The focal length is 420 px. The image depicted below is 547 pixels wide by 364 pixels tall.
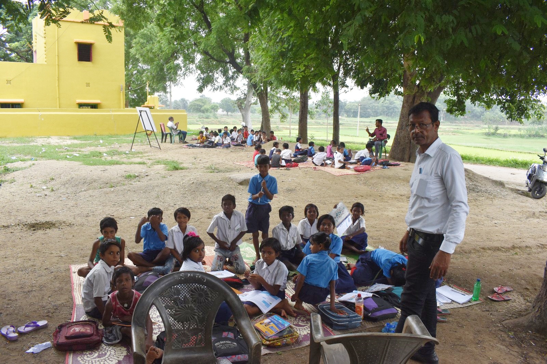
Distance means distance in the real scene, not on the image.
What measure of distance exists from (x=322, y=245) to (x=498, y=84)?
10.5 ft

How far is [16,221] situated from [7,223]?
15cm

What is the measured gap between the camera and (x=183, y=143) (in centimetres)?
2017

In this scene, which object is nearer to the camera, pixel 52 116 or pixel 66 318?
pixel 66 318

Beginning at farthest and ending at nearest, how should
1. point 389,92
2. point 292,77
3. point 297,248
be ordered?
point 389,92 → point 292,77 → point 297,248

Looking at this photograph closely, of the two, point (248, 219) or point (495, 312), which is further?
point (248, 219)

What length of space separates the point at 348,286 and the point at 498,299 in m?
1.67

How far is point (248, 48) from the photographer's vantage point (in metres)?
19.9

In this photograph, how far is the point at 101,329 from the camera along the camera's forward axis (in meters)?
3.62

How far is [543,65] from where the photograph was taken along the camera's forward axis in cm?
479

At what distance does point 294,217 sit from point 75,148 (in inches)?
453

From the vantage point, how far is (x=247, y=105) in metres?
31.0

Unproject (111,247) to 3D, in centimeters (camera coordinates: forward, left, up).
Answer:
(380, 147, -60)

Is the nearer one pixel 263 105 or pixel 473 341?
pixel 473 341

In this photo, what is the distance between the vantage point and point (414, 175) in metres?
3.28

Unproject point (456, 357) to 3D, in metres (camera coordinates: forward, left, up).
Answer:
(3.48, -1.52, -1.46)

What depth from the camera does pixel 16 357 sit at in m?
3.23

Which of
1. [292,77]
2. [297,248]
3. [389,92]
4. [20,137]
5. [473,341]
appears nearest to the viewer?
[473,341]

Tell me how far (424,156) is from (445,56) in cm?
192

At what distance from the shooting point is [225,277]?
15.5ft

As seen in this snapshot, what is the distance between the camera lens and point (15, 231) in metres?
6.58

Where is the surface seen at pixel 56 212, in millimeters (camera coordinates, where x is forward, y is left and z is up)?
(7727, 3999, -565)

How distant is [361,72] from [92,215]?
5309mm
